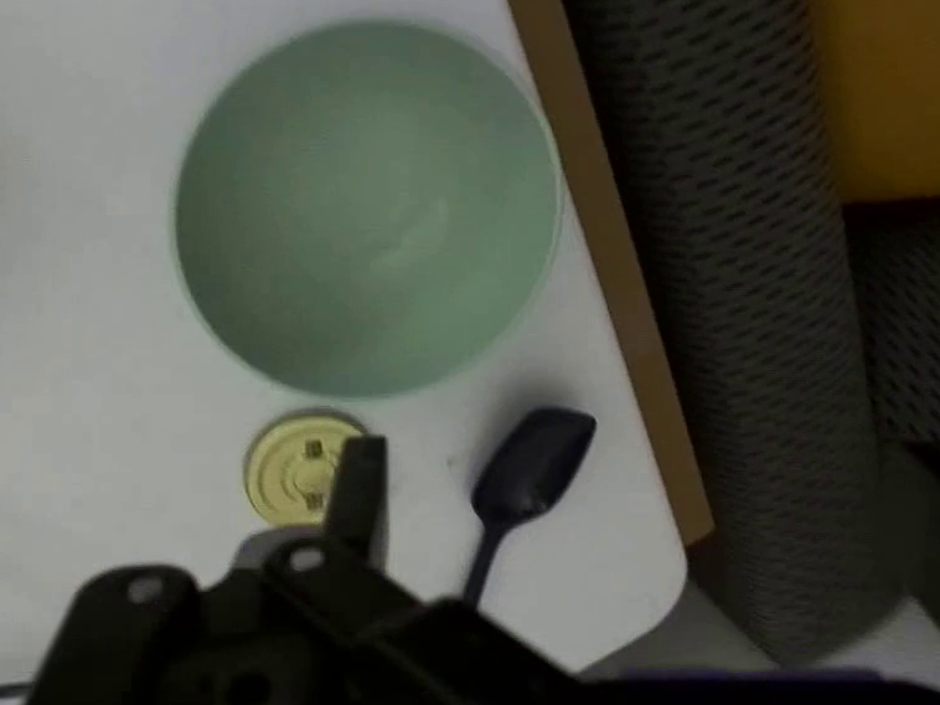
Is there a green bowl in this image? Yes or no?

yes

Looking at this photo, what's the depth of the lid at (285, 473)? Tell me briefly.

I'd say 44.5 centimeters.

